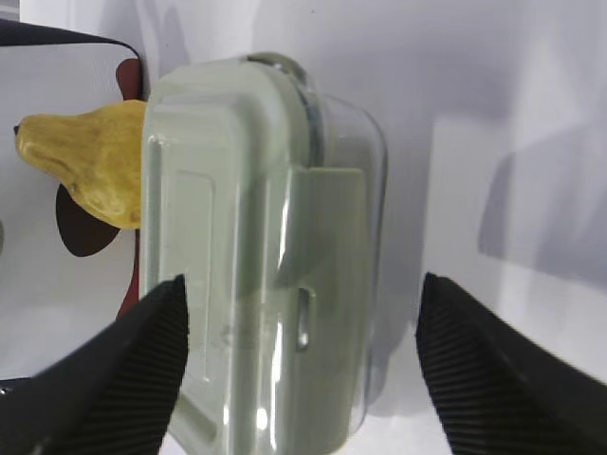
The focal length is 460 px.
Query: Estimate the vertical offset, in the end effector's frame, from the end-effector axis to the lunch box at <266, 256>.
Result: up: 8 millimeters
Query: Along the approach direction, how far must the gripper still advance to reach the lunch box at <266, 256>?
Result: 13 millimeters
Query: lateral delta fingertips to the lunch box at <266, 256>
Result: left: 10 millimeters
